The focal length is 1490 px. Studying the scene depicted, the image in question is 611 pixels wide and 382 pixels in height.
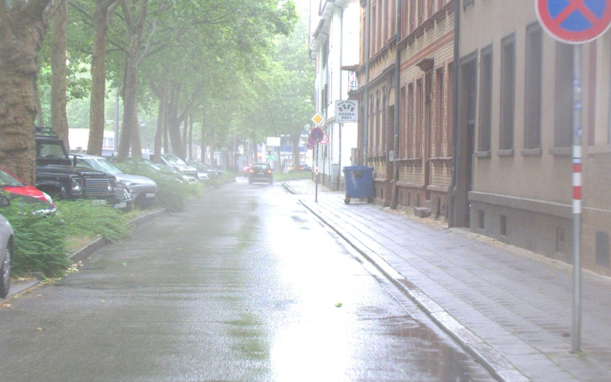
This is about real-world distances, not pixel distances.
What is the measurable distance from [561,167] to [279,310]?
8233 mm

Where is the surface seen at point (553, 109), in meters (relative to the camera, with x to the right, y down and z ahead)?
(3.86, -1.26, 23.29)

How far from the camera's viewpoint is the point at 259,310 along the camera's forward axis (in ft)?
46.8

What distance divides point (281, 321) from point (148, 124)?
52810 mm

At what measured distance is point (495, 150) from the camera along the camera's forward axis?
27.4m

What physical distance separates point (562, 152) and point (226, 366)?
12.1 metres

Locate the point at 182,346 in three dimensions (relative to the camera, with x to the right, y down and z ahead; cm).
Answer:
(-94, 118, 1137)

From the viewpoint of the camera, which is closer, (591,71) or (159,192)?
(591,71)

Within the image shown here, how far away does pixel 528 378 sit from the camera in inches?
412

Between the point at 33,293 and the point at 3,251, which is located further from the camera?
the point at 33,293

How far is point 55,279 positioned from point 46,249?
1.56 ft

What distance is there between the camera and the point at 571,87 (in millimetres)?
20788

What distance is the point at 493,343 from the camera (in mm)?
11937

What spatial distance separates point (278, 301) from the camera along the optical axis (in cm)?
1519

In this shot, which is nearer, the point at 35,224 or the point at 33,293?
the point at 33,293

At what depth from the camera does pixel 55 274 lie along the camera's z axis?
719 inches

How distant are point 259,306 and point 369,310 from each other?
1.08 metres

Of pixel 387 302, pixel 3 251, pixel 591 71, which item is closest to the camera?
pixel 3 251

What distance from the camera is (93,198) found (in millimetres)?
27399

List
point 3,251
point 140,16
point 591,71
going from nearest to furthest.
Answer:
point 3,251, point 591,71, point 140,16

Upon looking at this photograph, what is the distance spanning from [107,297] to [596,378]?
21.7 ft

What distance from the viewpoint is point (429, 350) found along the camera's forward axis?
1128cm

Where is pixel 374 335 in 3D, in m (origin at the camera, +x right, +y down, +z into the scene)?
(0.57, 1.19, 12.35)
